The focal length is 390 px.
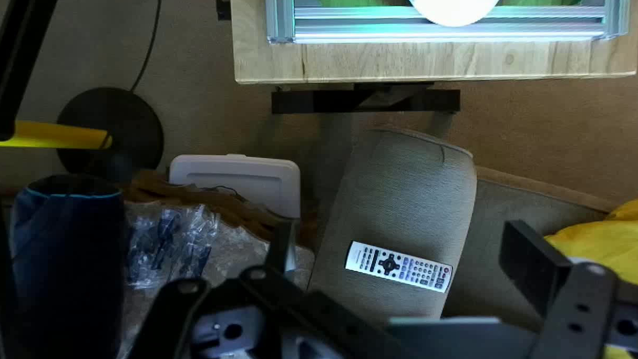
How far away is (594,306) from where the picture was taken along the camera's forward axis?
0.089 m

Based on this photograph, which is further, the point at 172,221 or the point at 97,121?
the point at 97,121

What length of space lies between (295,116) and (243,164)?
0.910 feet

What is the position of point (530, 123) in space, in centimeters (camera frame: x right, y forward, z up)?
(78.9, 142.7, 21.0)

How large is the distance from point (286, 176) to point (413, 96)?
0.527 m

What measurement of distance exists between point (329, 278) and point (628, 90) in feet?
4.675

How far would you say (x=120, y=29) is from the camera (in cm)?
139.3

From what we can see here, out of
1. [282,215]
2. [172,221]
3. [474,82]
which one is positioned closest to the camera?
[172,221]

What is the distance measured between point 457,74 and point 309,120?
867 millimetres

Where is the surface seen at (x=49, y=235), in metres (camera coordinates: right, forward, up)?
(-0.459, 0.666, -0.096)

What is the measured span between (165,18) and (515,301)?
4.724ft

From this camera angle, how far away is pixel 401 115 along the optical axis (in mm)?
1417

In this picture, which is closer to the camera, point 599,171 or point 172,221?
point 172,221

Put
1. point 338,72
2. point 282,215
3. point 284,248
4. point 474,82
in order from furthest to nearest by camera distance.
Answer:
1. point 474,82
2. point 282,215
3. point 338,72
4. point 284,248

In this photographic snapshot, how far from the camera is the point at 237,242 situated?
85.3cm

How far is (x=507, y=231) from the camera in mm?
154

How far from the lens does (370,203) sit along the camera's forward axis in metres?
0.714

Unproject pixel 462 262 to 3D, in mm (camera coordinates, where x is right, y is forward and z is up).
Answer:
(375, 996, -216)

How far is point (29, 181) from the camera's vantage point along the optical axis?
4.713 feet

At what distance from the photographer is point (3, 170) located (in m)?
1.437

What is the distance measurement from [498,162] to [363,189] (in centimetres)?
93.1

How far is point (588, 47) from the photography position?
58.2 centimetres

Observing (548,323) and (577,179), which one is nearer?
(548,323)
